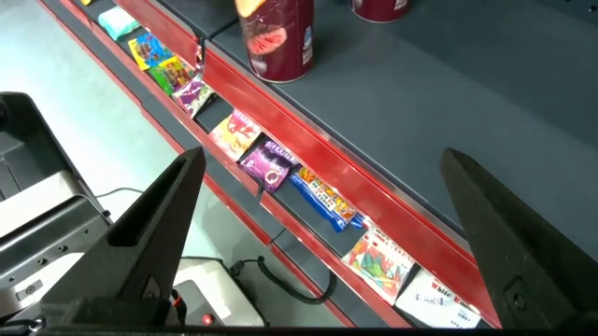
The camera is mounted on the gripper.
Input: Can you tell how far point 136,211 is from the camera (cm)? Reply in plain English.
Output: Somewhere near 8.7 centimetres.
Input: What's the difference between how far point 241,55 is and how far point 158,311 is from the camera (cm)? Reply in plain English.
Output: That's about 24.4 centimetres.
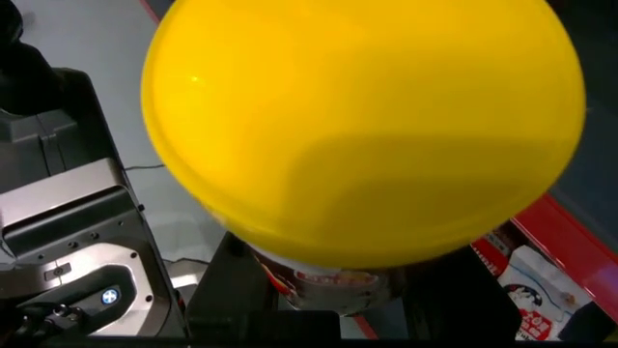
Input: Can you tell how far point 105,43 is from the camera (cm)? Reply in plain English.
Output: Somewhere near 167.5 centimetres.
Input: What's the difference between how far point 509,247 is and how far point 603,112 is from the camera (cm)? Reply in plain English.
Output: That's about 31.0 centimetres.
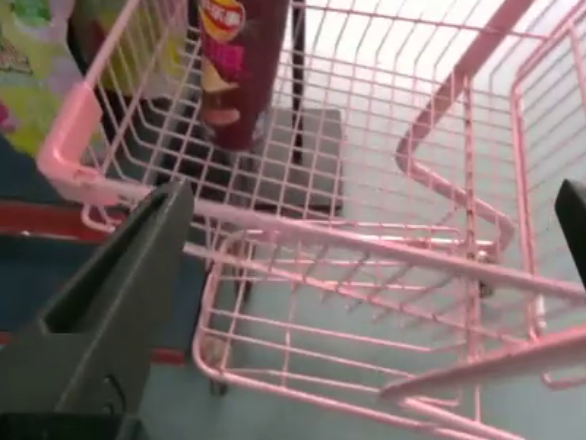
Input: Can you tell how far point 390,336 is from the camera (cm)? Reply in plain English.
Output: Somewhere near 99.0 centimetres.
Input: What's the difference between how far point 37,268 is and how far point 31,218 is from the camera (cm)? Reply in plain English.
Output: That's about 37.1 centimetres.
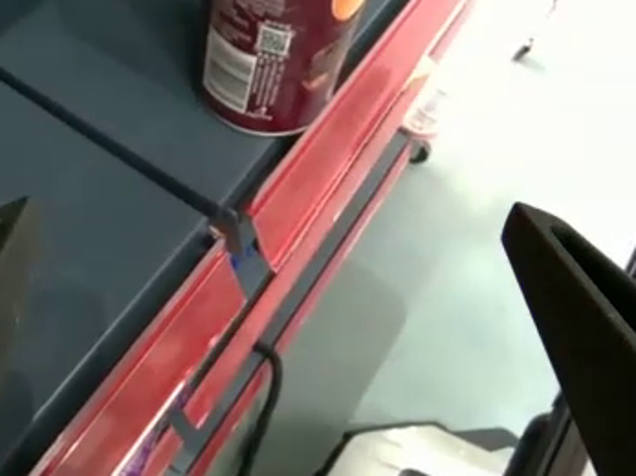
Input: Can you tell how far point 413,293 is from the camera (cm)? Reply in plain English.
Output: Somewhere near 136.7 centimetres.
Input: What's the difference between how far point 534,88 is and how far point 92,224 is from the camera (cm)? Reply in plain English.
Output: That's about 155.8 centimetres.
